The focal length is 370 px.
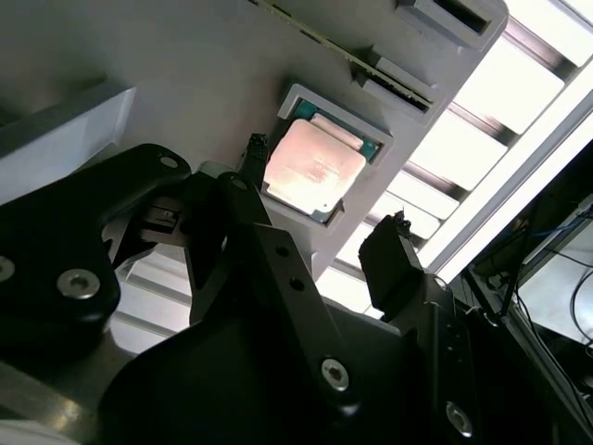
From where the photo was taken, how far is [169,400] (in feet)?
0.181

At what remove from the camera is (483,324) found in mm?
104

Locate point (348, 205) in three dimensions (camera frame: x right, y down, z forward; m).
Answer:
(0.031, -0.009, 0.215)

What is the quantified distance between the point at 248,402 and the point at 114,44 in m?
0.176

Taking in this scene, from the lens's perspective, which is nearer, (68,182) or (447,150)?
(68,182)

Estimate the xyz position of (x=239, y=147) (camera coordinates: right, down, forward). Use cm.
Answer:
(-3.0, -3.9, 19.7)

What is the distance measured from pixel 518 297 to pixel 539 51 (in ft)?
4.096

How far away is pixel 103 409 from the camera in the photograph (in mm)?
53

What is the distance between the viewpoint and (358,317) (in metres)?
0.088

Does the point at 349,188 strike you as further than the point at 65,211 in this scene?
Yes

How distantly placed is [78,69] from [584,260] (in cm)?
141.6

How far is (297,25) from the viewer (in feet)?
0.532

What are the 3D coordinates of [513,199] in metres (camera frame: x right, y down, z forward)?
(0.132, -0.013, 0.220)

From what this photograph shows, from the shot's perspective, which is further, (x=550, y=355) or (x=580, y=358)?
(x=580, y=358)

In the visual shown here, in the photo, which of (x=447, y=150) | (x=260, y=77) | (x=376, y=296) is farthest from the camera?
(x=447, y=150)

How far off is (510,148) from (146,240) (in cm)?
19.8

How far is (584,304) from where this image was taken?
125.0 centimetres

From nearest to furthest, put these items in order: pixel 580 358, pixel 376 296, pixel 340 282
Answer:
pixel 376 296 < pixel 340 282 < pixel 580 358

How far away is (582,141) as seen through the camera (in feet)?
0.661

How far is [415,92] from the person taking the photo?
0.160 m

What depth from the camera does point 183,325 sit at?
0.911 ft

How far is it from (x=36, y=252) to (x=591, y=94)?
0.806ft

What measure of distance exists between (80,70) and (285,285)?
0.167 metres
